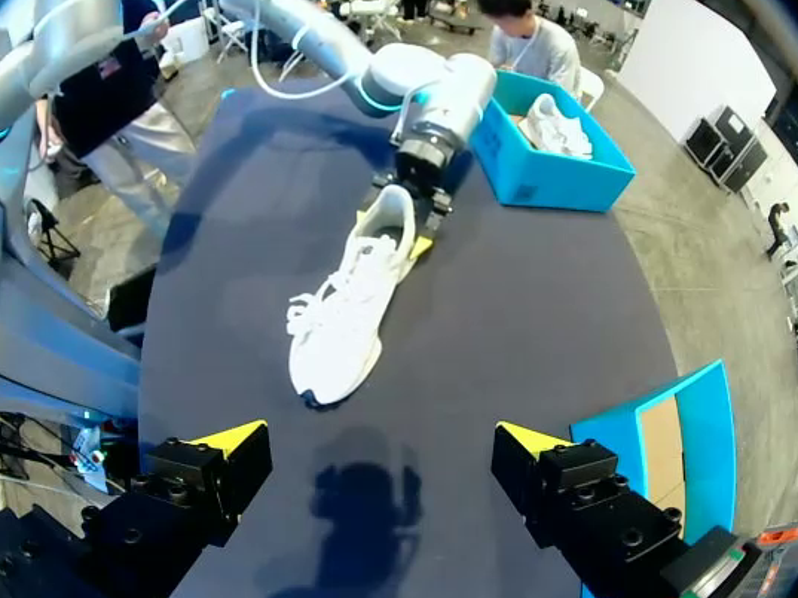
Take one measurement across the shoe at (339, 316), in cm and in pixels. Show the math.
True size ≈ 29.3 cm
Edges: (308, 404), (385, 188)
Size in pixels = √((385 − 308)² + (404 − 188)²) = 229 px
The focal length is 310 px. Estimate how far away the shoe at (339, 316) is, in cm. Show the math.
Depth = focal length × true size ÷ size in pixels = 310 × 29.3 ÷ 229 = 39.7 cm
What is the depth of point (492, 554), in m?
0.311
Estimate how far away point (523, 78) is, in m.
0.573
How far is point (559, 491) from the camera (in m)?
0.066
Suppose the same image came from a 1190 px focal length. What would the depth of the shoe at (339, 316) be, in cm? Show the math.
Depth = focal length × true size ÷ size in pixels = 1190 × 29.3 ÷ 229 = 152.3 cm
